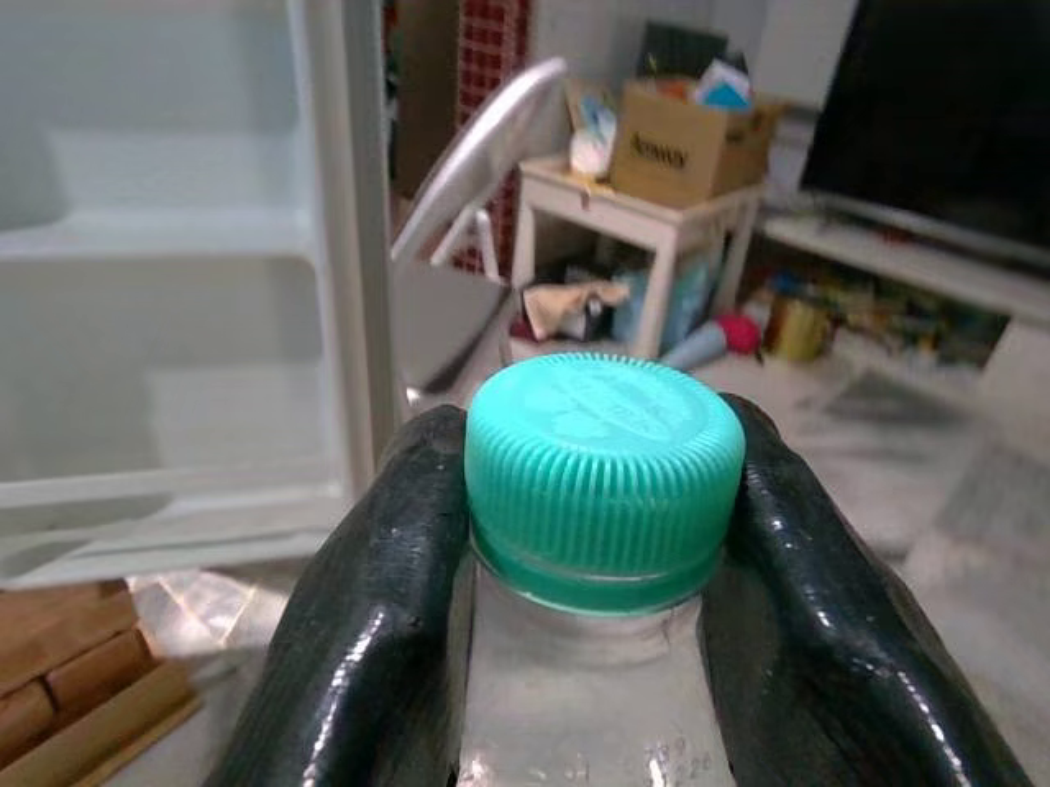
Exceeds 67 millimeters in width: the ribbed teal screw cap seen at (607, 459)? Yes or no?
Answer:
No.
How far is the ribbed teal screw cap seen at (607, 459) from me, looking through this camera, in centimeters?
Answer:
That's 6.3 centimeters.
